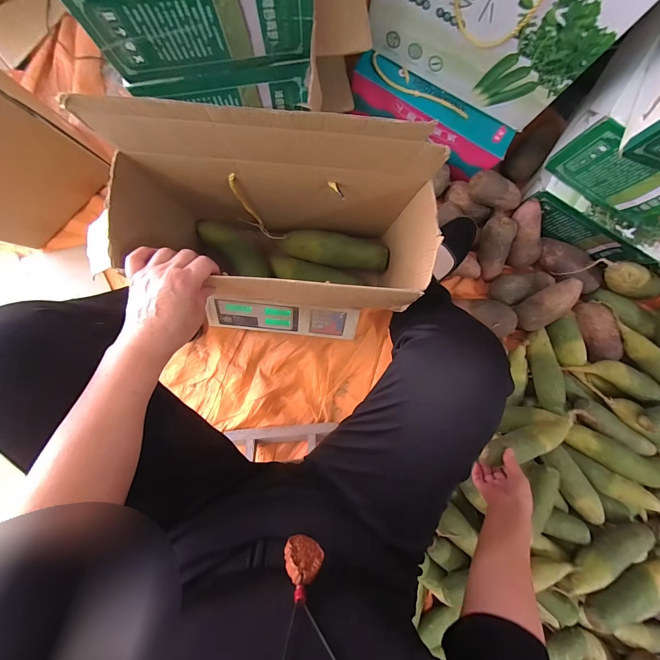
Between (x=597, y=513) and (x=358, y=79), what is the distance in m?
1.010

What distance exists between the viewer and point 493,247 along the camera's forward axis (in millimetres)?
660

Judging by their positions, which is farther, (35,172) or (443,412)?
(35,172)

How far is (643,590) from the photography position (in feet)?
1.798

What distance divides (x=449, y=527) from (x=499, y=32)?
35.63 inches

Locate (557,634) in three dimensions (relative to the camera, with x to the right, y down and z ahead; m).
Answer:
(0.493, 0.661, 0.652)

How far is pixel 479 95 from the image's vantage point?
0.560 metres

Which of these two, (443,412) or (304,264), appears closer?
(443,412)

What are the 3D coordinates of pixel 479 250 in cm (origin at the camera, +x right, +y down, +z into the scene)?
(34.7, -18.3, 69.7)

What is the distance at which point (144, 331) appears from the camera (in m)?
0.293

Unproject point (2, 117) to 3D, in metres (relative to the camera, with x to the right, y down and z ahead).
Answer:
(-0.520, -0.337, 0.477)

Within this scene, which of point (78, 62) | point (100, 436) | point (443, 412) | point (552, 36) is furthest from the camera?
point (78, 62)

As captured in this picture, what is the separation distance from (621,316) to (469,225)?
477mm

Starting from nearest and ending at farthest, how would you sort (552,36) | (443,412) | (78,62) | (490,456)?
(443,412) → (552,36) → (490,456) → (78,62)

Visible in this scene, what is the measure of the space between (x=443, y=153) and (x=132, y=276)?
338mm

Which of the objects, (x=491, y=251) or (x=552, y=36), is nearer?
(x=552, y=36)

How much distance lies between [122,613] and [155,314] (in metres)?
0.251

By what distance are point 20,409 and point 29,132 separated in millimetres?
512

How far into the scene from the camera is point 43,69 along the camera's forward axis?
0.672 meters

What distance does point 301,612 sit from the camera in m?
0.217

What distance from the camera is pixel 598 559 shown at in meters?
0.584

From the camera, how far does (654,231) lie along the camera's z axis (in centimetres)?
58.0

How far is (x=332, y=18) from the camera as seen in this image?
1.479 feet
